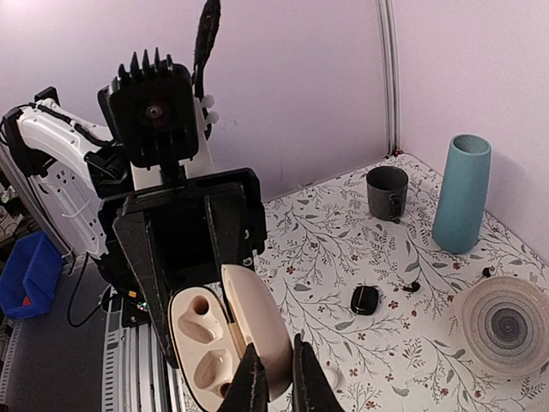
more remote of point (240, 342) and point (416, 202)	Point (416, 202)
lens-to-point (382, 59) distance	689 mm
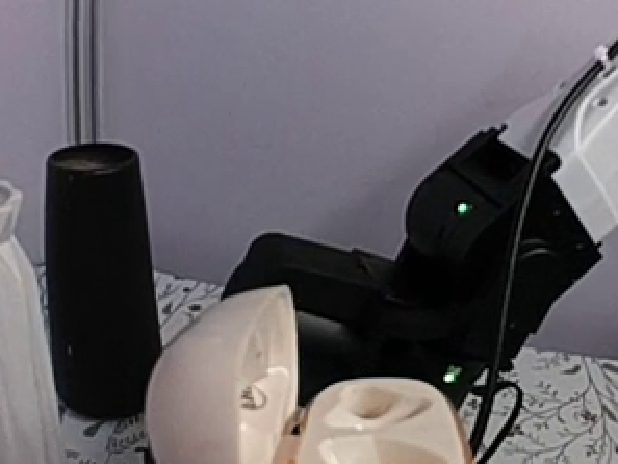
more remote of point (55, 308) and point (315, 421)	Point (55, 308)
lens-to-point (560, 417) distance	584 mm
